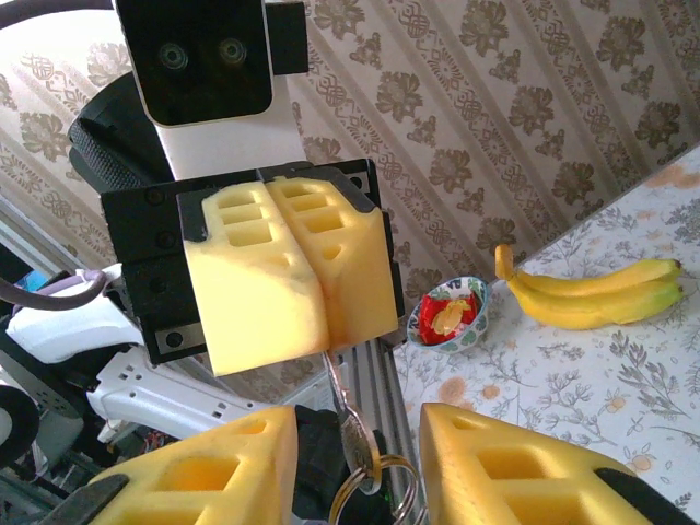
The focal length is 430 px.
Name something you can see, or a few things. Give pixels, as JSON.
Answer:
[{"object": "thin wire ring", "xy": [383, 463]}, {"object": "small silvery metal key", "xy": [356, 439]}]

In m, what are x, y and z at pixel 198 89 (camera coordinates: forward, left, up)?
(0.138, 0.050, 0.056)

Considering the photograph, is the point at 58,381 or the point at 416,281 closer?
the point at 58,381

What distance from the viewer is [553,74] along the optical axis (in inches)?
23.55

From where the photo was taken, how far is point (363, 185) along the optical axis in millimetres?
176

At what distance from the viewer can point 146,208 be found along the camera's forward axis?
5.57 inches

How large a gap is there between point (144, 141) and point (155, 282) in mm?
96

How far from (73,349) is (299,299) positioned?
37.6cm

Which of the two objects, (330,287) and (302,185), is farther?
(302,185)

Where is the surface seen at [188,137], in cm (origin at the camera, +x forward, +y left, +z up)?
(14.6, 5.7, 4.3)

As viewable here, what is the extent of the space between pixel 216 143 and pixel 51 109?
1.933 ft

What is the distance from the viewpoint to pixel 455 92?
60.3 centimetres

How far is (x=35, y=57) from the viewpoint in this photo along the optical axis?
0.553 meters

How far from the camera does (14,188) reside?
24.48 inches

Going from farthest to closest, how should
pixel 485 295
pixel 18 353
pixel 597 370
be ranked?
pixel 485 295 → pixel 597 370 → pixel 18 353

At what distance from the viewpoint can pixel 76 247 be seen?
66.3 centimetres

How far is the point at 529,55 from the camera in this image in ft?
1.926

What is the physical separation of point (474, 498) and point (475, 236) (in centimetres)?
66.5
